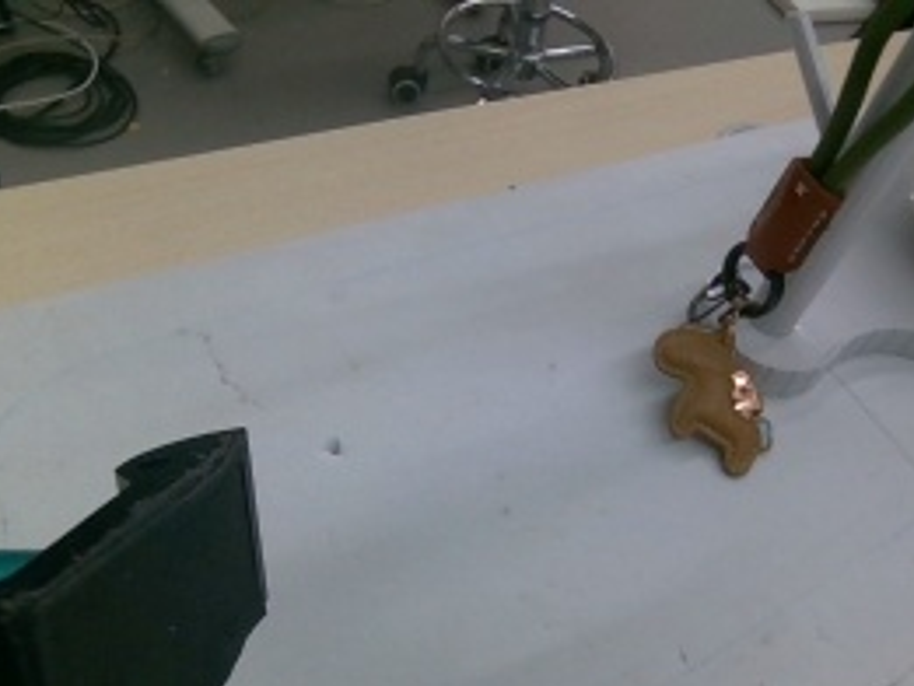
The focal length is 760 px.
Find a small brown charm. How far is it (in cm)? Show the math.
Location: (719, 404)
Edges: (697, 327), (727, 471)
Span in the image = √((727 - 697)² + (471 - 327)²) = 147 px
True span ≈ 5.3 cm
Distance = focal length · true span / span in the image = 760 · 5.3 / 147 = 27.4 cm
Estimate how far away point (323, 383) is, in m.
0.257
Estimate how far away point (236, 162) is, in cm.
33.4
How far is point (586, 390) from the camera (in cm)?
27.8
